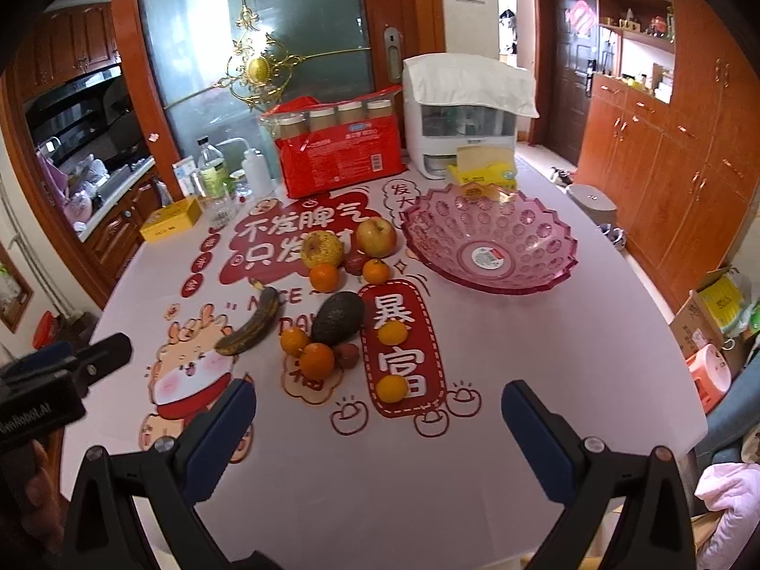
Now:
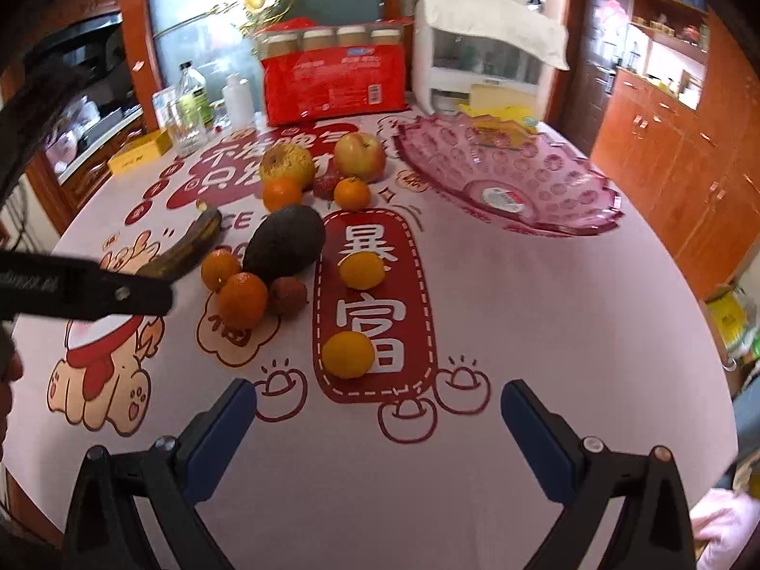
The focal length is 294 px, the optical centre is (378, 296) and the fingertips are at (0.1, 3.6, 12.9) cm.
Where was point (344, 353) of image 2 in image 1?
[388, 388]
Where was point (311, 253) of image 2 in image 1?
[358, 325]
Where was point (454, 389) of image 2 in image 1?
[458, 402]
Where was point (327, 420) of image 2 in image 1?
[383, 430]
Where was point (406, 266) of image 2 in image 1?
[420, 324]
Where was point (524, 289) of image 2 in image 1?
[503, 329]
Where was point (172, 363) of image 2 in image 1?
[266, 407]
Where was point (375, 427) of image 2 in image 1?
[413, 430]
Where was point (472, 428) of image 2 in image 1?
[472, 424]
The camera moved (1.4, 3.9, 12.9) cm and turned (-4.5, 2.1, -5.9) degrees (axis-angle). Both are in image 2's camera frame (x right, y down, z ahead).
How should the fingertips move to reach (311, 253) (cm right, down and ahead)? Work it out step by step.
Match in image 1: (358, 325)
Lens distortion: small
With the camera's turn undone = (358, 325) rotated by (4.5, -2.1, 5.9) degrees = (346, 299)
Shift in y = 299 - 253 = 46 px
Pixels from centre = 299 - 296 = 3 px
Depth = (focal length * move down - pixels from centre * move ahead) / shift = (294 * 3.9 - 3 * 12.9) / 46 = (1146.6 - 38.7) / 46 = 1107.9 / 46 = 24.1 cm
Right of the camera: about -5.7 cm
Down from the camera: about -3.6 cm
Offset = (right, down, depth) - fingertips = (-5.7, -3.6, 24.1) - (0.1, 3.6, 12.9) = (-5.8, -7.2, 11.2) cm
Between the fingers? no
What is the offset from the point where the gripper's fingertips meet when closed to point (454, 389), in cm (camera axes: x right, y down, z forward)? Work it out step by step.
Match in image 1: (458, 402)
Lens distortion: too large to triangulate
Depth: about 19.7 cm
Right of the camera: about 5.4 cm
Down from the camera: about 6.6 cm
Offset = (right, down, depth) - fingertips = (5.4, 6.6, 19.7) - (0.1, 3.6, 12.9) = (5.3, 3.0, 6.8) cm
Between the fingers? no
